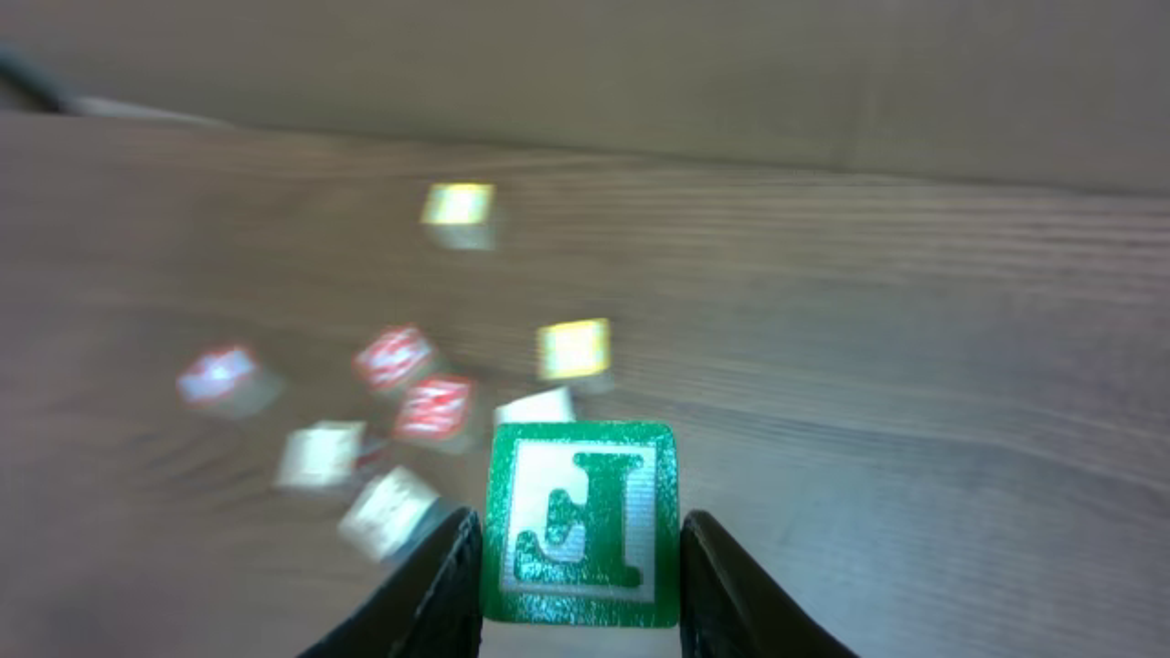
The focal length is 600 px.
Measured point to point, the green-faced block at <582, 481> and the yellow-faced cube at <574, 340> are 22 centimeters apart.
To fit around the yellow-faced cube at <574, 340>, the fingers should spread 4 centimeters.
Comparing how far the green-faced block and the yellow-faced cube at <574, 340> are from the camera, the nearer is the green-faced block.
